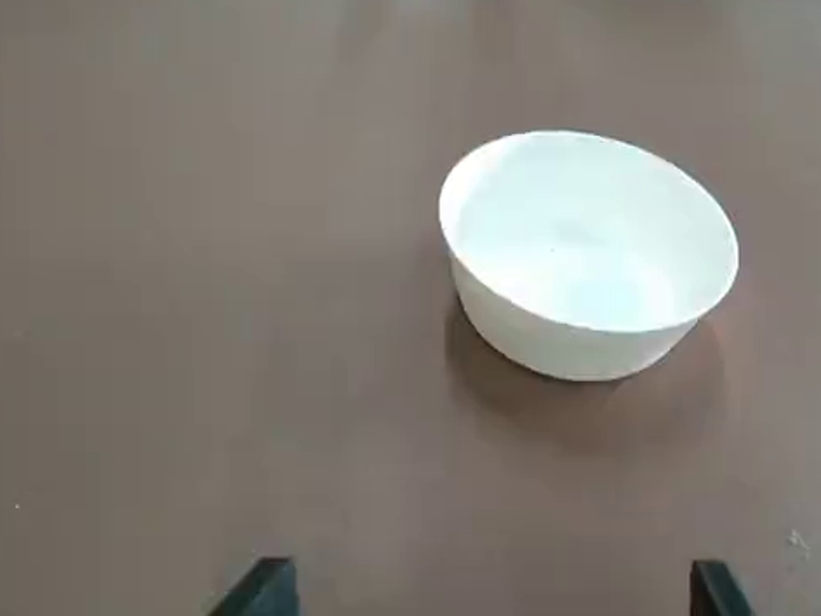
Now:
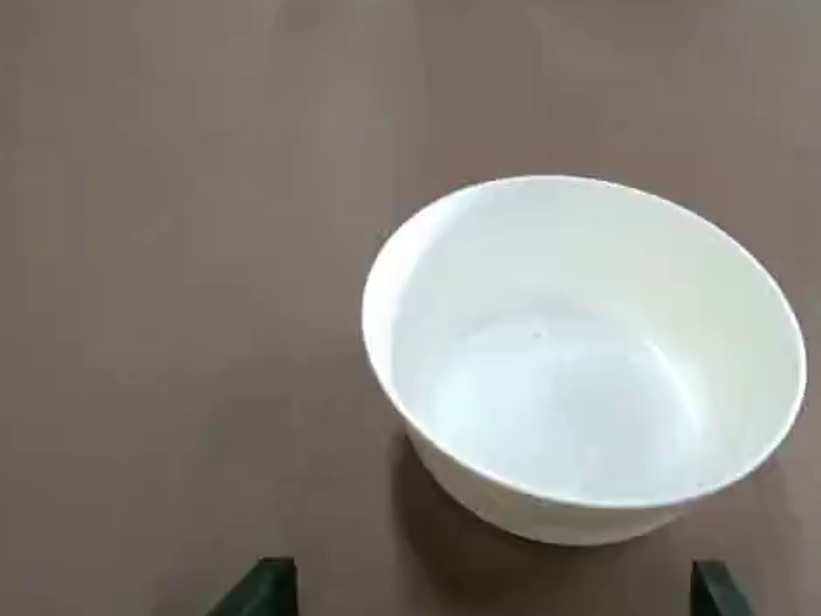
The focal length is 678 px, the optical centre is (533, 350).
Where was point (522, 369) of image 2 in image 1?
[546, 272]
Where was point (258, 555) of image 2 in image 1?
[359, 366]
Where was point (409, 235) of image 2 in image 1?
[474, 162]
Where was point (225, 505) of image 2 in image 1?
[337, 335]
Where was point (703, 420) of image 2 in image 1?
[673, 315]
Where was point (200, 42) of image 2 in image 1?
[310, 21]
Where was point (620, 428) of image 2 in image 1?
[612, 316]
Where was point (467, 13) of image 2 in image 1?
[522, 11]
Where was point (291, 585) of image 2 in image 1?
on the gripper
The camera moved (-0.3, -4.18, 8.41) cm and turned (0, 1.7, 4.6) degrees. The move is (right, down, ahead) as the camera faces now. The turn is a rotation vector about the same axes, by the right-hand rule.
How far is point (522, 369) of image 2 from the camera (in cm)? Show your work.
In image 1: (546, 272)
Lens distortion: small
With the camera's turn undone = (546, 272) rotated by (0, -1.7, -4.6) degrees = (520, 272)
Disparity in y = 272 − 369 = -97 px
Pixels from centre = 272 − 350 = -78 px
Depth = (focal length × move down − pixels from centre × move ahead) ÷ disparity = (678 × (-4.18) − (-78) × 8.41) ÷ (-97) = (-2834.04 − (-655.98)) ÷ (-97) = -2178.06 ÷ (-97) = 22.5 cm
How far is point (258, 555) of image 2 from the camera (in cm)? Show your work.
In image 1: (359, 366)
Lens distortion: small
With the camera's turn undone = (359, 366) rotated by (0, -1.7, -4.6) degrees = (339, 381)
Disparity in y = 381 − 555 = -174 px
Pixels from centre = 381 − 350 = 31 px
Depth = (focal length × move down − pixels from centre × move ahead) ÷ disparity = (678 × (-4.18) − 31 × 8.41) ÷ (-174) = (-2834.04 − 260.71) ÷ (-174) = -3094.75 ÷ (-174) = 17.8 cm
